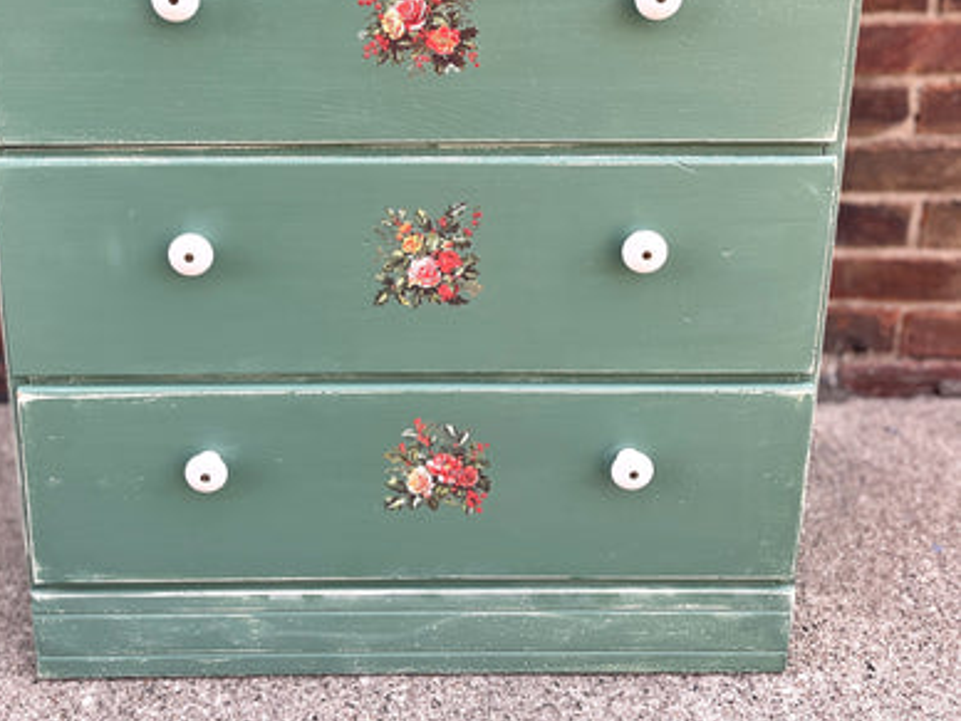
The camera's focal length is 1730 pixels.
[request] Find the distance between the dresser base plinth and the camera.
[reply] The dresser base plinth sits about 1.58 m away.
[request] Estimate the camera's range to the bottom drawer seen at [412, 481].
[reply] 1.53 m, roughly.
[request] Could you estimate how far the green painted chest of drawers is from the camera?
[reply] It's about 1.42 m away.
[request] Give me the direct distance from the green painted chest of drawers seen at [414, 90] to the bottom drawer seen at [412, 481].
[reply] I get 0.36 m.
[request] Report the depth value at the spot at [370, 214].
[reply] I'd estimate 1.46 m.
